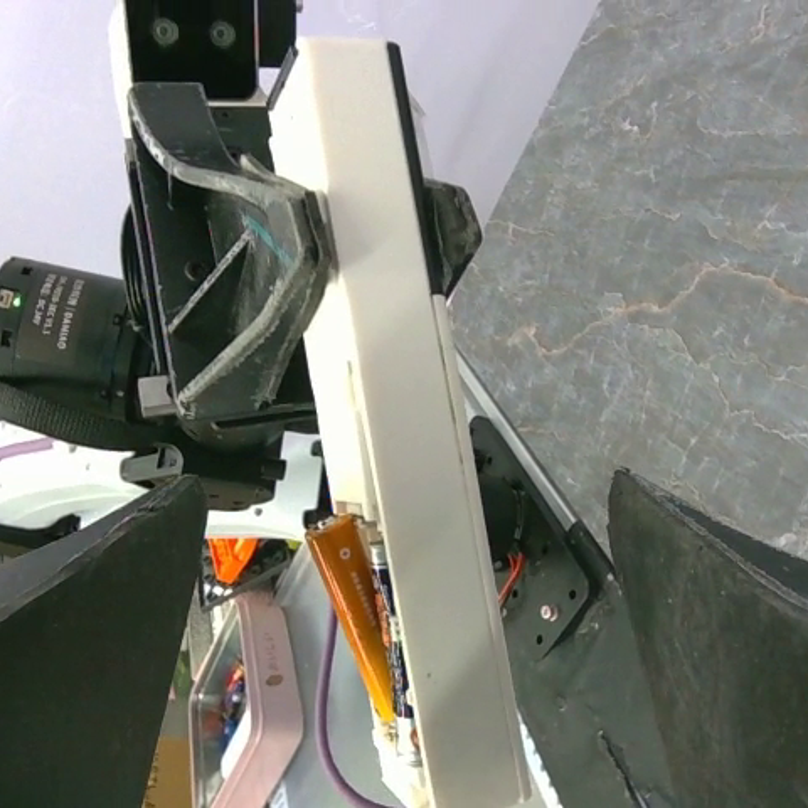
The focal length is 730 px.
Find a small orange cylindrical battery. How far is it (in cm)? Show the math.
Pixel: (337, 547)
Edges: (327, 522), (393, 699)
Span in pixels = sqrt((393 - 327)^2 + (699 - 522)^2) = 189 px
Physical span ≈ 3.8 cm
Depth = focal length * physical span / span in pixels = 730 * 3.8 / 189 = 14.7 cm
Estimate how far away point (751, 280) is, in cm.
39.8
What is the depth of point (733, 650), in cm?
9.2
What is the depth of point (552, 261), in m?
0.57
